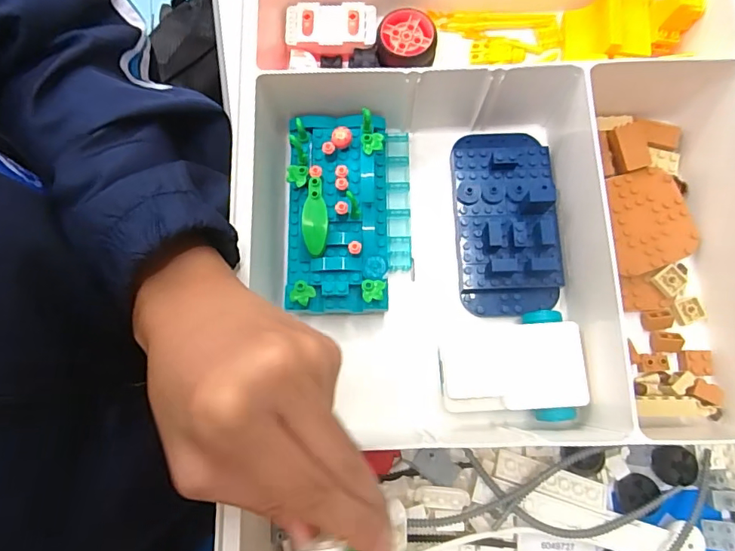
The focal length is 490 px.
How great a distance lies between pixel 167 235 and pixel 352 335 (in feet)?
0.47

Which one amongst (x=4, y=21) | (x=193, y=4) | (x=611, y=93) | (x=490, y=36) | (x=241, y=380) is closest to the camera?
(x=241, y=380)

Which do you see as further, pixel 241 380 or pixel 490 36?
pixel 490 36

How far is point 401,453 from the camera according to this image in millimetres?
287

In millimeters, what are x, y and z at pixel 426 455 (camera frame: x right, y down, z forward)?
(34, 103, 280)

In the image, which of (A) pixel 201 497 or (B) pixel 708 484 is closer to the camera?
(A) pixel 201 497

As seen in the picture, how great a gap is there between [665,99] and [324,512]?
32.1 cm

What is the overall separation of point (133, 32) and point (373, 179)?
182 mm

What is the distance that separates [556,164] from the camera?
337 millimetres

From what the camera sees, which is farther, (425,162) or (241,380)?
(425,162)

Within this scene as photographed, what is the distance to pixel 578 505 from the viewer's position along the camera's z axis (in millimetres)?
276

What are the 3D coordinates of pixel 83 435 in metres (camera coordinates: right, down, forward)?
(-0.121, 0.069, 0.209)

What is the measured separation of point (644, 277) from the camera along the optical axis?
0.31 metres

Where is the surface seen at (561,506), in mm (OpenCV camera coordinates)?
(109, 130, 276)

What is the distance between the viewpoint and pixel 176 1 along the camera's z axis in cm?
66.5

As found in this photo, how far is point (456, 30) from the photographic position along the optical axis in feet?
1.18

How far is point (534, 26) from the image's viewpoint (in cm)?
35.8

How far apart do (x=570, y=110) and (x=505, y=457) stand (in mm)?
226

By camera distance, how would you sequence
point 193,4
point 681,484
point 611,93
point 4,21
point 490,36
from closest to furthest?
point 4,21 < point 681,484 < point 611,93 < point 490,36 < point 193,4

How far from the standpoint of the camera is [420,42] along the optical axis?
33.3 cm

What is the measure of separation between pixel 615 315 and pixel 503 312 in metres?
0.06

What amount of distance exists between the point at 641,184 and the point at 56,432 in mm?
343

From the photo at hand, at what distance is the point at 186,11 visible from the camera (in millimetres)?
655
